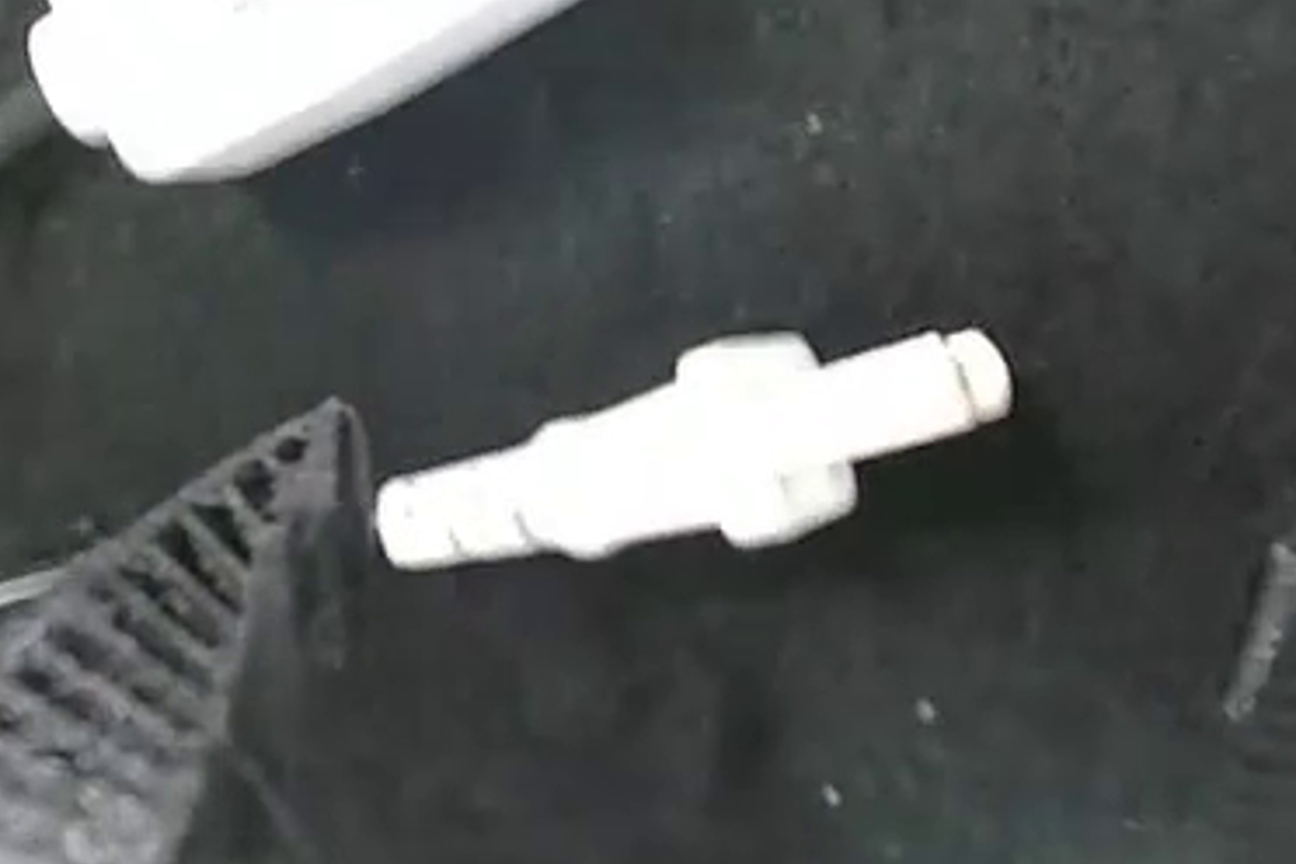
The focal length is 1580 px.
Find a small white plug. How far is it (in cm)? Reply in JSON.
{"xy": [695, 451], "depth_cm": 12.1}
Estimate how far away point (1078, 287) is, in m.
0.126
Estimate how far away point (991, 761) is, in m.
0.130
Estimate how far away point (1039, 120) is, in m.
0.126
